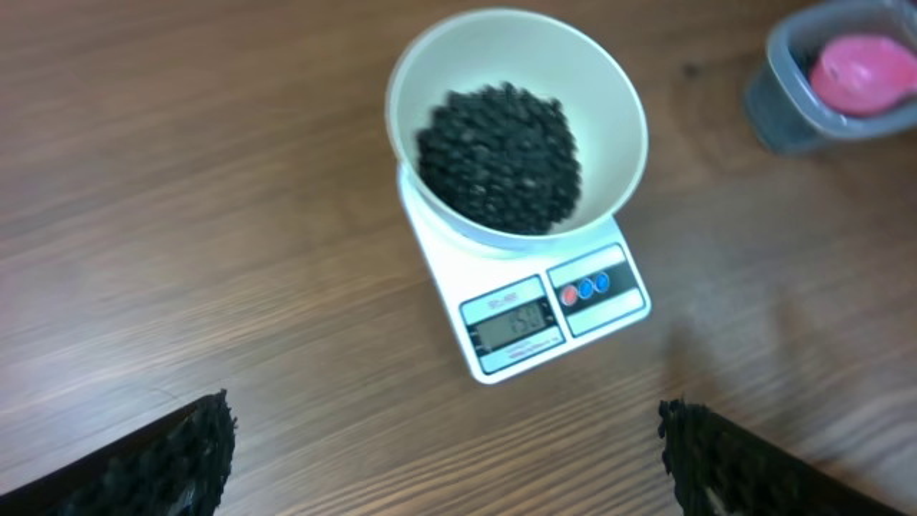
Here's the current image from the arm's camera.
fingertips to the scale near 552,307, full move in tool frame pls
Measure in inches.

Right: 3 inches / down: 4 inches / forward: 9 inches.

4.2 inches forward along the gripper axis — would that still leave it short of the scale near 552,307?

Yes.

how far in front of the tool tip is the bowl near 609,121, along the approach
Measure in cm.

28 centimeters.

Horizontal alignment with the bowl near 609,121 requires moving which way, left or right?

Right.

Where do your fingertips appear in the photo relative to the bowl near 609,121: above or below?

Below.

